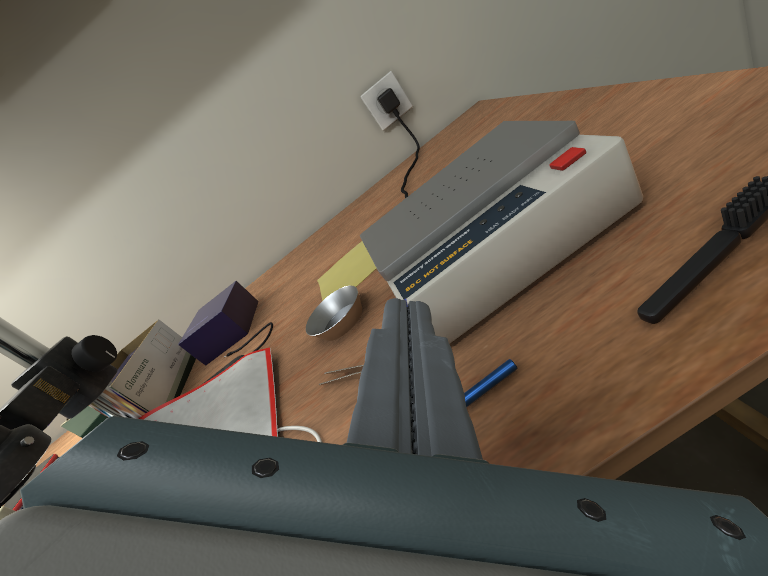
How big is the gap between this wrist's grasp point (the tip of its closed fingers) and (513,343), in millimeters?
105

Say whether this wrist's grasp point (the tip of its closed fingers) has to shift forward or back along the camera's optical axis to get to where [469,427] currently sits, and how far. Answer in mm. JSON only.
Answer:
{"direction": "back", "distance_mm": 105}

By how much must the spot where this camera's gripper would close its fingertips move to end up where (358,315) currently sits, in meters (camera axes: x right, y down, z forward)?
(-0.041, 0.014, 0.230)

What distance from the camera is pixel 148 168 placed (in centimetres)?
77.3

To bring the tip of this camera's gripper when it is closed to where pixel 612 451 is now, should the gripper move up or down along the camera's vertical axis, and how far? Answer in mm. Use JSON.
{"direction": "down", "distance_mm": 62}

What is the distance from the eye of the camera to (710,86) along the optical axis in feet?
1.15

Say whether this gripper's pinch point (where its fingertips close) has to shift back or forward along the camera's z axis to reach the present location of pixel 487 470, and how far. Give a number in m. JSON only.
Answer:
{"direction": "back", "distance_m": 0.134}

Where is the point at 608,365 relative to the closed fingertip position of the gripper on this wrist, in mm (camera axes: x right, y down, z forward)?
(117, 27, 8)

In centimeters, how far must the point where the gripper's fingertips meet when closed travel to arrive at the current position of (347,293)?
27.5

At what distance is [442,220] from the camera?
1.038 ft

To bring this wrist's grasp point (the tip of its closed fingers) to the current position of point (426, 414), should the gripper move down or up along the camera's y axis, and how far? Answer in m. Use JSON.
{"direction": "down", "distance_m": 0.018}

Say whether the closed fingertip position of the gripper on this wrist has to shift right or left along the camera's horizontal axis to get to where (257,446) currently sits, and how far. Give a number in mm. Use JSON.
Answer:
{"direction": "left", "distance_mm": 36}

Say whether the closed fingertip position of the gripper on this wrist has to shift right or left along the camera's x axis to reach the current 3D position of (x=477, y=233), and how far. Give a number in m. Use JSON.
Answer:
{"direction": "right", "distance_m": 0.060}

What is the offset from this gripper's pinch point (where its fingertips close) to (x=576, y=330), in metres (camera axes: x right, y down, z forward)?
(0.114, 0.010, 0.038)

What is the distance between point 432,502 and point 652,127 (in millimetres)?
429

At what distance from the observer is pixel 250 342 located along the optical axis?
23.80 inches

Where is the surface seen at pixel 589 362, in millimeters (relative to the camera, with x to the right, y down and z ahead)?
(123, 44, 224)

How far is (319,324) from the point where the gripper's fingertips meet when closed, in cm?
28.3

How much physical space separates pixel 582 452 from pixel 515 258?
0.14m

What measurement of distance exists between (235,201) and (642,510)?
0.88m
